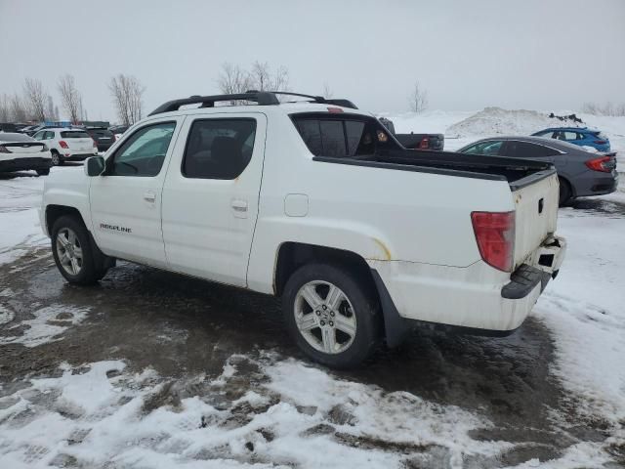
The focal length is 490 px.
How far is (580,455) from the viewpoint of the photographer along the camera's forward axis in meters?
2.57

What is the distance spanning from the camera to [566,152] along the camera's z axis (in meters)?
10.0

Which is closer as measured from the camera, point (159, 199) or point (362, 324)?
point (362, 324)

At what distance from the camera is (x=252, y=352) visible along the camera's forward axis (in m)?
3.75

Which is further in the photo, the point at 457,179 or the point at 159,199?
the point at 159,199

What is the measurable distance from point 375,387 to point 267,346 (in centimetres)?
101

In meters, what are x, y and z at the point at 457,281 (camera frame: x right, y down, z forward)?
(0.84, 0.28, 2.84)

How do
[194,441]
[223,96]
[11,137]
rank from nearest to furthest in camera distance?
[194,441]
[223,96]
[11,137]

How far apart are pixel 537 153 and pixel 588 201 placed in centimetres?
209

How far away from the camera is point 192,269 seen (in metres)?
4.08

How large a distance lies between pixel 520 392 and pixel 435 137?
48.6 feet

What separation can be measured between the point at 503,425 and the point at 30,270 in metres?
5.57

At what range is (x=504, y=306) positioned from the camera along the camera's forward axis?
9.08ft

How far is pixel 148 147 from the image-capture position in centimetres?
450

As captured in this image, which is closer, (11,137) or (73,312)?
(73,312)

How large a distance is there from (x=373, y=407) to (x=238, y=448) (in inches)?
34.0

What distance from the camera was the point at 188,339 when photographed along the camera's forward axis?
3.97 metres

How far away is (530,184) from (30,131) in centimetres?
3973

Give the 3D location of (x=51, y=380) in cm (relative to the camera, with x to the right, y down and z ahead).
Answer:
(-178, 99, 333)

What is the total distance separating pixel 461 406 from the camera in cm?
302

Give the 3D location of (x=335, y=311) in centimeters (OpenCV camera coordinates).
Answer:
(16, 53, 336)

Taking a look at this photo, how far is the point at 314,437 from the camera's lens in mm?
2723

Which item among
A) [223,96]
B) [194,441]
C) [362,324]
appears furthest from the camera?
[223,96]
